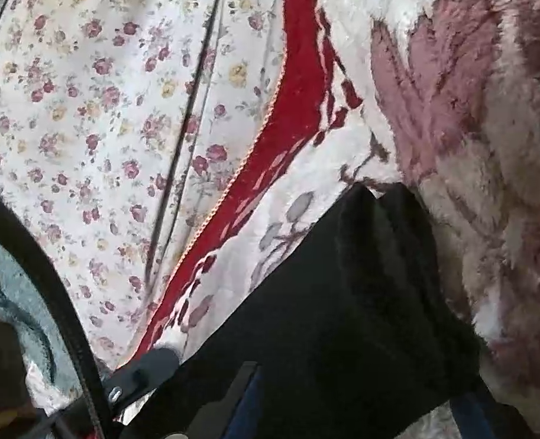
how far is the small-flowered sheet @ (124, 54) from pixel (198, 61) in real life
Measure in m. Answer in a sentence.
The straight-line distance between pixel (198, 61) and the small-flowered sheet @ (124, 54) is 0.149 meters.
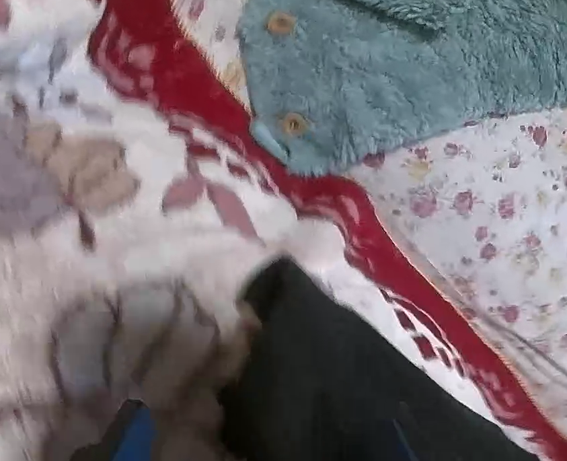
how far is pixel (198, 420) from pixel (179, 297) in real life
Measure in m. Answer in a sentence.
The straight-line distance between pixel (179, 297) and pixel (198, 420) is 0.067 meters.
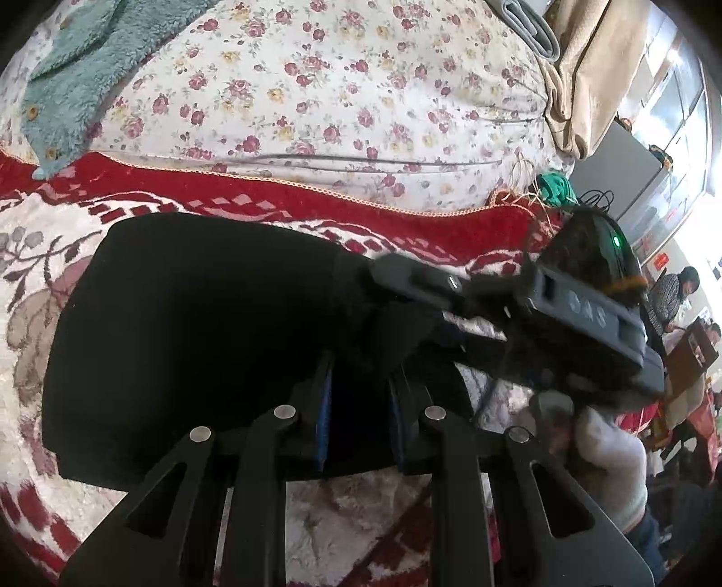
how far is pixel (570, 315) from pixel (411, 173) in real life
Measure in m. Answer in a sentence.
The straight-line distance between pixel (411, 173) and pixel (570, 315) is 0.409 meters.
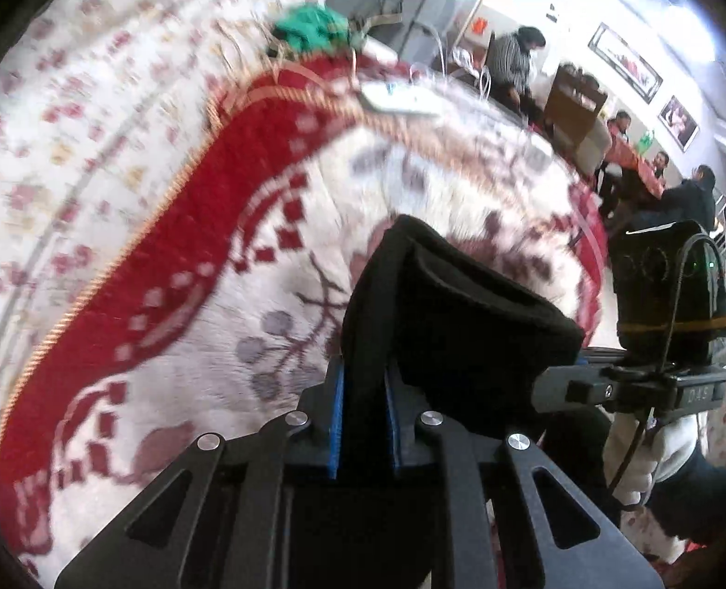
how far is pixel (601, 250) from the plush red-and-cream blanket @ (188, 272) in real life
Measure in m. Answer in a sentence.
The straight-line distance between the plush red-and-cream blanket @ (188, 272) and pixel (601, 250) is 0.484 meters.
